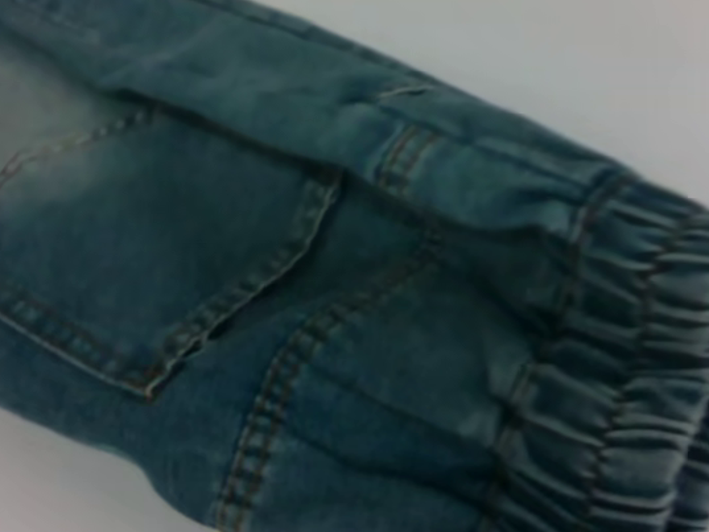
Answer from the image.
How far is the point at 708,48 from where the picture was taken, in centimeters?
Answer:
30.6 cm.
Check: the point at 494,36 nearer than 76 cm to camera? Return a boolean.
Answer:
True
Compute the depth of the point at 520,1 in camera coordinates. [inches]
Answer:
I'd say 13.2 in.
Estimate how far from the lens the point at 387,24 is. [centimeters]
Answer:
About 34.5 cm from the camera.
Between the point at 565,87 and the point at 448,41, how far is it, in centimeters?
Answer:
I get 5.5 cm.
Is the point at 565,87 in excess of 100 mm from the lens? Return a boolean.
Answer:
True
